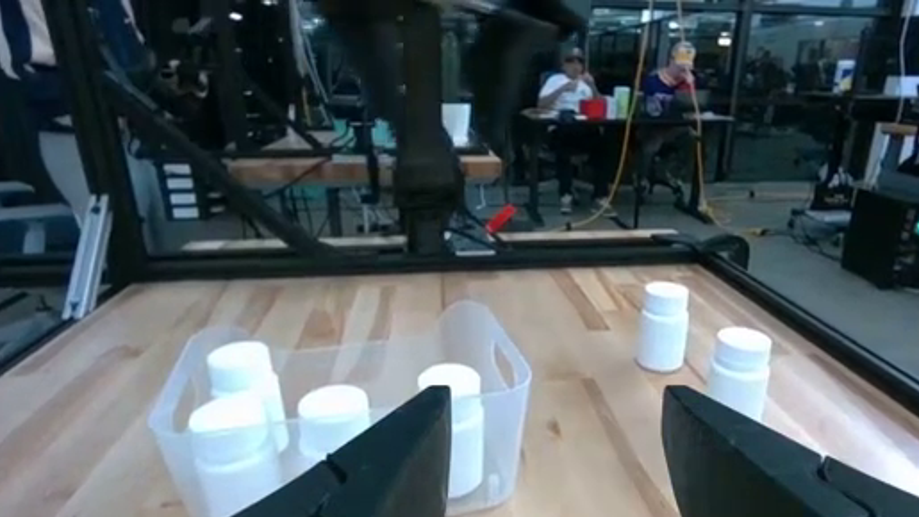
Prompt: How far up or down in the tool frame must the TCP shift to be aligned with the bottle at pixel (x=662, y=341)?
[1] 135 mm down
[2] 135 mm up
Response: 1

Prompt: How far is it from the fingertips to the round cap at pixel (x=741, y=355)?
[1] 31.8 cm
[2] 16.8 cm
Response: 1

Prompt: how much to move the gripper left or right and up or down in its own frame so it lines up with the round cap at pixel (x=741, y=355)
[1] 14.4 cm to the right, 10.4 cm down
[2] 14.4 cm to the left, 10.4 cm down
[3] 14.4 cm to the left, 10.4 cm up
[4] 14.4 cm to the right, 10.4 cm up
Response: 1

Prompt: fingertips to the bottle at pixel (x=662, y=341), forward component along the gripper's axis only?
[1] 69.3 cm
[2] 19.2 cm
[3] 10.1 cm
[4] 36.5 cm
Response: 4

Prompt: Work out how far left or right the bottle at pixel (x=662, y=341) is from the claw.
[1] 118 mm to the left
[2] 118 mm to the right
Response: 2

